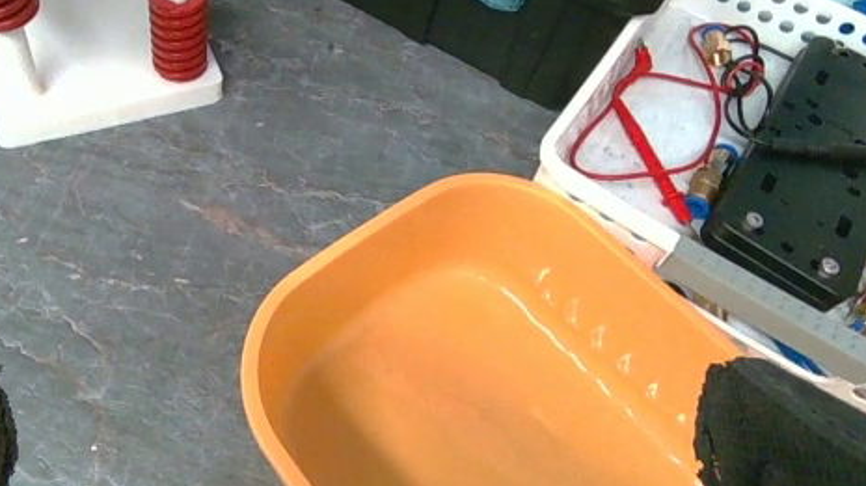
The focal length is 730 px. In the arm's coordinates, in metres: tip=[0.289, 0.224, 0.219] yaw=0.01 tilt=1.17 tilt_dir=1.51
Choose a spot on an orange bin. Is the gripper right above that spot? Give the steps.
Orange bin: at (472, 382)
Where the gripper would land: below the image
Error right in the image ≈ 0.088 m
Error up in the image ≈ 0.091 m
Image right, in the arm's axes = (cos(yaw), sin(yaw)) = (cos(0.01), sin(0.01)) = (1.000, 0.010)
Image up, in the arm's axes = (-sin(yaw), cos(yaw)) = (-0.010, 1.000)
Move = error right × image right + error up × image up = 0.088 × (1.000, 0.010) + 0.091 × (-0.010, 1.000) = (0.087, 0.092) m
Target = tip + move = (0.289, 0.224) + (0.087, 0.092) = (0.376, 0.316) m
Length of the move = √(0.087² + 0.092²) = 0.127 m
Lined up (within 0.02 m)? 0.127 ≥ 0.02, so no
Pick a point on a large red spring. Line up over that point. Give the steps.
Large red spring: at (177, 21)
Where the gripper would land: below the image
Error right in the image ≈ -0.059 m
Error up in the image ≈ 0.243 m
Image right, in the arm's axes = (cos(yaw), sin(yaw)) = (cos(0.01), sin(0.01)) = (1.000, 0.010)
Image up, in the arm's axes = (-sin(yaw), cos(yaw)) = (-0.010, 1.000)
Move = error right × image right + error up × image up = -0.059 × (1.000, 0.010) + 0.243 × (-0.010, 1.000) = (-0.061, 0.242) m
Target = tip + move = (0.289, 0.224) + (-0.061, 0.242) = (0.228, 0.466) m
Length of the move = √((-0.061)² + 0.242²) = 0.250 m
Lined up to begin with (within 0.02 m)? 0.250 ≥ 0.02, so no
